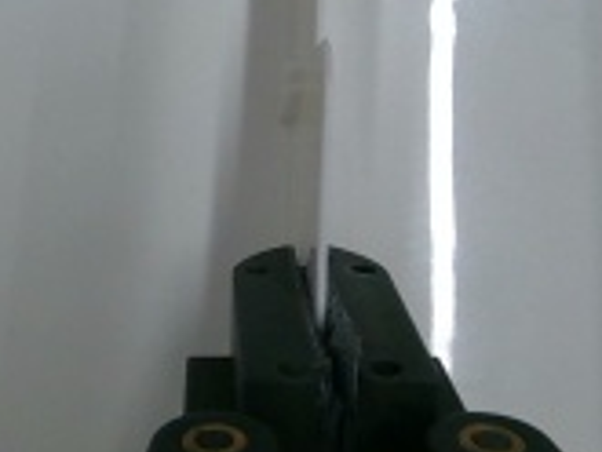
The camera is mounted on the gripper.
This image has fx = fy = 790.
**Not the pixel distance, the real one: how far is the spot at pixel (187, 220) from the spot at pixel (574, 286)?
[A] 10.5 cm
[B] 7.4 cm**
A

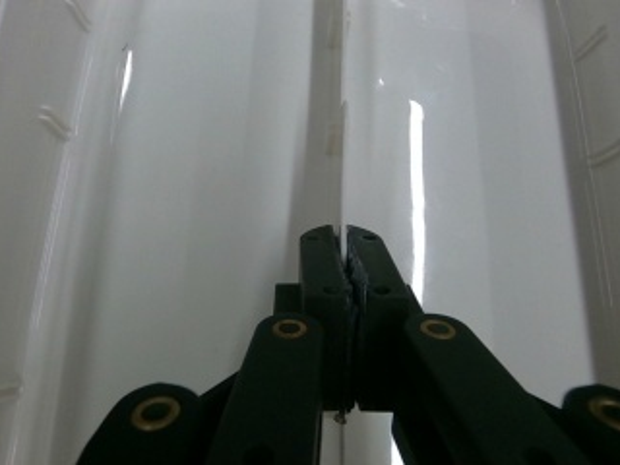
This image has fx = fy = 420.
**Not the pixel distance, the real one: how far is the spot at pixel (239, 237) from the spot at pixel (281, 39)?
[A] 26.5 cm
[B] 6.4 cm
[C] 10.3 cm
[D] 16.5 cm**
C

